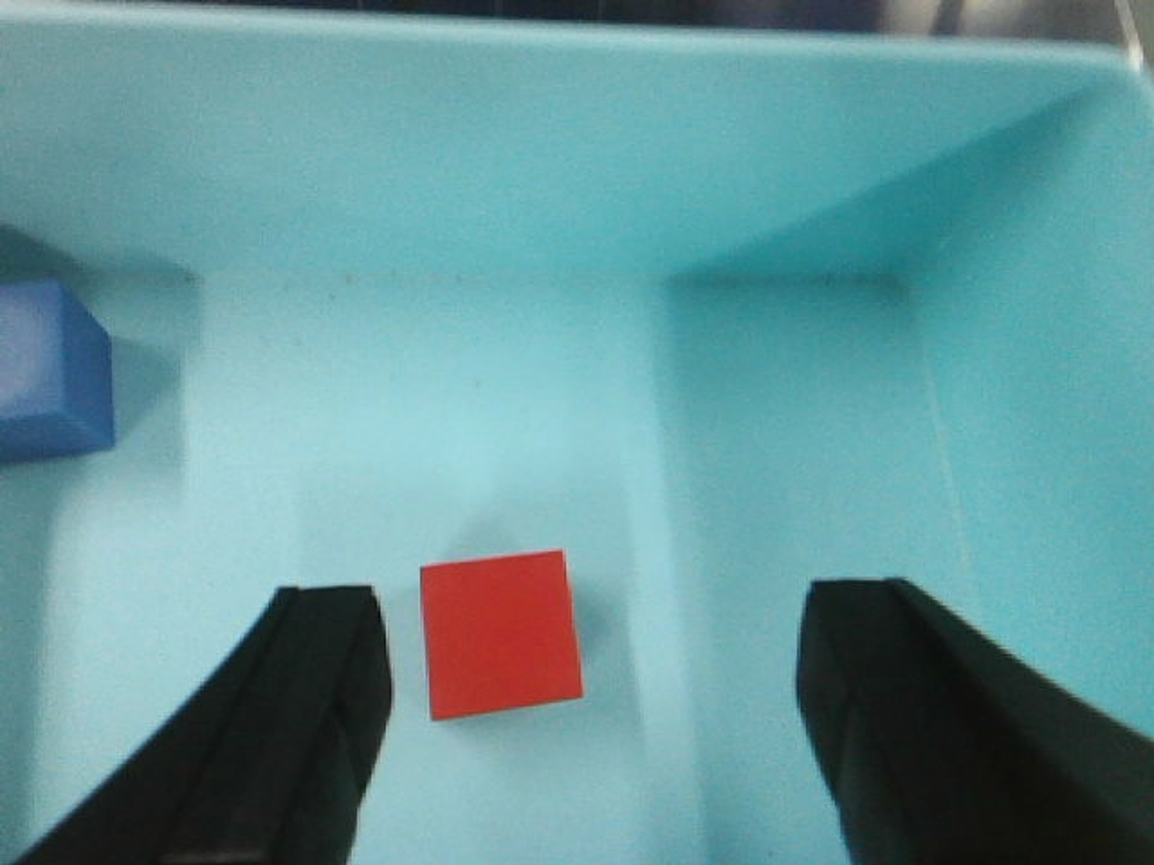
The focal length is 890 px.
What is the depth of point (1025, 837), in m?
0.08
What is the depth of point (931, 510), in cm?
27.7
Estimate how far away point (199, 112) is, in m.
0.20
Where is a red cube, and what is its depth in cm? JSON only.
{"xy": [502, 631], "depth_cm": 20.8}
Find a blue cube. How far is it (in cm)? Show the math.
Pixel: (45, 370)
Opposite edges: (58, 282), (58, 456)
Size in the image = 456 - 282 = 174 px
True size ~ 4.6 cm
Depth = focal length * true size / size in the image = 890 * 4.6 / 174 = 23.5 cm
